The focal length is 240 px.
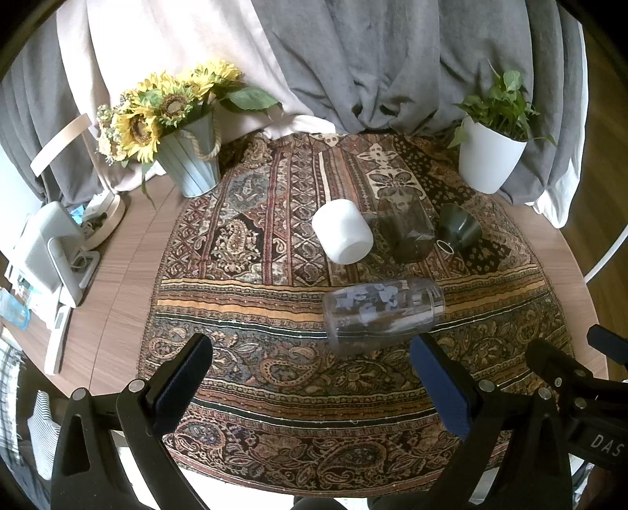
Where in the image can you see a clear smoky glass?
(406, 230)

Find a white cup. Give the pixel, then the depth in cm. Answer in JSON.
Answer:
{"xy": [342, 232], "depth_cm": 28.5}

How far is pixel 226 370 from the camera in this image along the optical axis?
242 millimetres

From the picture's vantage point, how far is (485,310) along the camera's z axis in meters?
0.257

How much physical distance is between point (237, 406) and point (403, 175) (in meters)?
0.473

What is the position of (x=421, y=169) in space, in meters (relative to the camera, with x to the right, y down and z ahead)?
(0.229, -0.200, 0.444)

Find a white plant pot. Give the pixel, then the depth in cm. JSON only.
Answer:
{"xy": [489, 157], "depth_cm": 33.0}

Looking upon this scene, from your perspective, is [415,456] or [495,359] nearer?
[415,456]

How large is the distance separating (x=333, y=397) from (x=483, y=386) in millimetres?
191

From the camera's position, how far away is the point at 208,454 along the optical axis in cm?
18.0

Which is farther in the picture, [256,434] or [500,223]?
[500,223]

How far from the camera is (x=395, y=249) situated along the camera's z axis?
302 mm

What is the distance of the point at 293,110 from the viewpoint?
17.69 inches

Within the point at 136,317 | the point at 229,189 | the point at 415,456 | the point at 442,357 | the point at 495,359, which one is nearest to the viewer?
the point at 442,357

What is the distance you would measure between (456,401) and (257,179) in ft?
1.564

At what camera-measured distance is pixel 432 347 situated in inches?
3.48

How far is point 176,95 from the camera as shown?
0.244 metres

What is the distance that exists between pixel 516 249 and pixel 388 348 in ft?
0.978

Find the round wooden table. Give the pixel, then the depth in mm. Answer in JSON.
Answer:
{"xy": [122, 275], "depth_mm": 334}

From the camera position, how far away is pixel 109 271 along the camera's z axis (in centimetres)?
34.1

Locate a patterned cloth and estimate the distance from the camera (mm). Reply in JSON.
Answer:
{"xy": [236, 306], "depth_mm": 291}

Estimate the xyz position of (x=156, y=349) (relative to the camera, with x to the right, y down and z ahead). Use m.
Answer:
(-0.211, 0.116, 0.255)

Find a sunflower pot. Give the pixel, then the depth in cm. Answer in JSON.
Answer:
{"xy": [192, 157], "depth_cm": 36.1}
